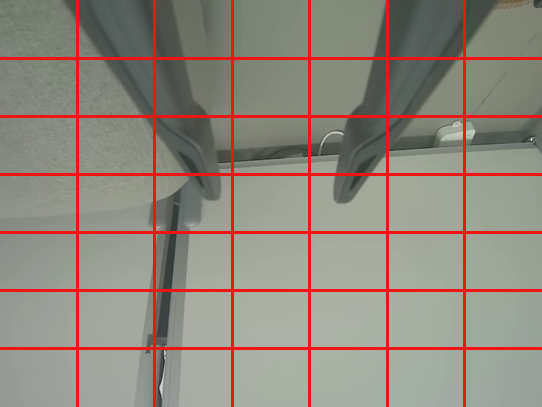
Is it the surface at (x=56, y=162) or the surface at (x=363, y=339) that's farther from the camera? The surface at (x=363, y=339).
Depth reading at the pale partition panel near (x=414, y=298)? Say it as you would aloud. Fifty-seven centimetres.
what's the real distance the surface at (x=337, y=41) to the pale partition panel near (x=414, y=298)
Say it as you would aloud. Fifty-four centimetres.
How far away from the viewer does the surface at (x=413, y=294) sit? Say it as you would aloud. Fifty-eight centimetres.
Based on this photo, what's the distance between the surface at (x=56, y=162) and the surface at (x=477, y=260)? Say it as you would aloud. Seventy-five centimetres.
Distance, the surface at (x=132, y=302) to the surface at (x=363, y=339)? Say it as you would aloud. Forty-seven centimetres.
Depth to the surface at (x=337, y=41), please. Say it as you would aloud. Fifty-six centimetres.
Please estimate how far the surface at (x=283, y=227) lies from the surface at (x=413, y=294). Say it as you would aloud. Thirty-one centimetres.
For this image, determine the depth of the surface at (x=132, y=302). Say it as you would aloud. Fifty-nine centimetres.
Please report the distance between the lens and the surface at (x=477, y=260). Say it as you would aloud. Sixty-one centimetres.
